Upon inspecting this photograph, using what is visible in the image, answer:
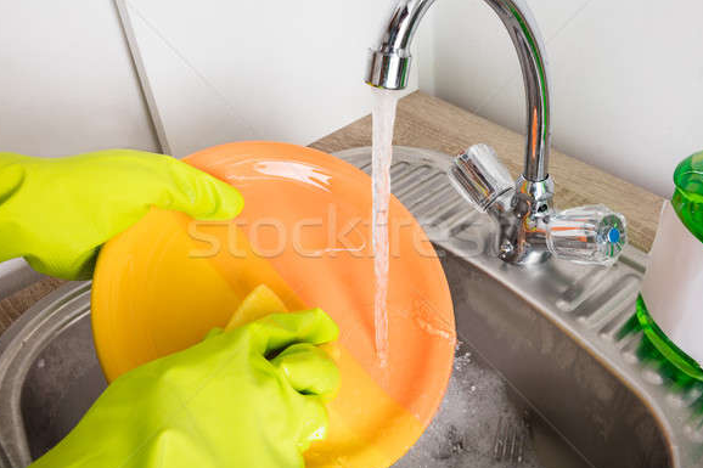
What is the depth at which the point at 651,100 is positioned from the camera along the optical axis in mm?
593

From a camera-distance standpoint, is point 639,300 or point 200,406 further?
point 639,300

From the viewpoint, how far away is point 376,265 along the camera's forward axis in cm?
49

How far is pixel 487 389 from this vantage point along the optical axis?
61 cm

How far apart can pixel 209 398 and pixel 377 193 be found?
7.7 inches

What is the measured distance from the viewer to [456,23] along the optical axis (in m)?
0.74

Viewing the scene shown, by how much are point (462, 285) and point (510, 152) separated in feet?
0.60

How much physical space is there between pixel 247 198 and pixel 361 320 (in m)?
0.18

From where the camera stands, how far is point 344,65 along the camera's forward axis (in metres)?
0.75

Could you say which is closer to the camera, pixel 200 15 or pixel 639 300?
pixel 639 300

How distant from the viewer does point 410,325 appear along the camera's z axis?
51 cm

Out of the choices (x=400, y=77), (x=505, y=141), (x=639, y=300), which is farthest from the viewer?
(x=505, y=141)

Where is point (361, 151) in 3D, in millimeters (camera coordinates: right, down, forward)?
(13, -106, 718)

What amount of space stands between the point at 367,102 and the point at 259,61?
0.18 metres

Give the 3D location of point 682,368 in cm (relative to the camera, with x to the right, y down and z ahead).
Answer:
(28, 11, 47)

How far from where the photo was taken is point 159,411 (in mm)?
336

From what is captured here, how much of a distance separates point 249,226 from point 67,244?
0.17 metres

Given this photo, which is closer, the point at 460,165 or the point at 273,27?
the point at 460,165

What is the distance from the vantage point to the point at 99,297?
0.48 m

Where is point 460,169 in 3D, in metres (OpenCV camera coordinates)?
(0.10, -0.06, 0.52)

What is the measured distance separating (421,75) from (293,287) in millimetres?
442

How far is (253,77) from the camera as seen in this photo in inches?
26.9

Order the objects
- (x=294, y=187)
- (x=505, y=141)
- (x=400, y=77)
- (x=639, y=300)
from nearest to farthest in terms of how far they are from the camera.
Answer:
(x=400, y=77) → (x=639, y=300) → (x=294, y=187) → (x=505, y=141)
